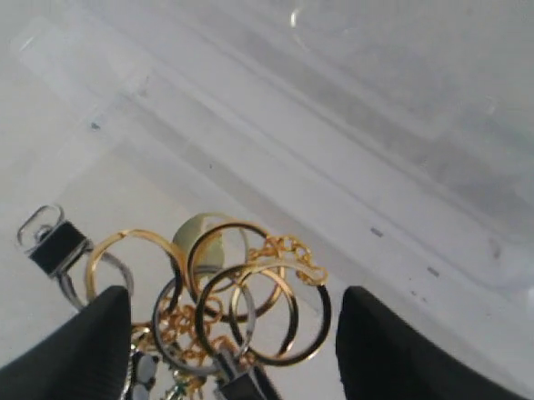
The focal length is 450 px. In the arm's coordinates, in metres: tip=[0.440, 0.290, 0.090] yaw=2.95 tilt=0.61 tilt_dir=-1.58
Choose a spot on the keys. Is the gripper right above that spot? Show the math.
Keys: pixel (227, 305)
Going straight down, the gripper lands at: (253, 316)
Offset right in the image ≈ -0.010 m
Offset up in the image ≈ 0.004 m
Image right, in the arm's axes = (cos(yaw), sin(yaw)) = (cos(2.95), sin(2.95)) = (-0.982, 0.190)
Image up, in the arm's axes = (-sin(yaw), cos(yaw)) = (-0.190, -0.982)
Move = offset right · image right + offset up · image up = -0.010 · (-0.982, 0.190) + 0.004 · (-0.190, -0.982) = (0.009, -0.006) m
Target = tip + move = (0.440, 0.290) + (0.009, -0.006) = (0.449, 0.284) m
Distance to move = √(0.009² + (-0.006)²) = 0.011 m
Lined up (within 0.02 m)? 0.011 < 0.02, so yes
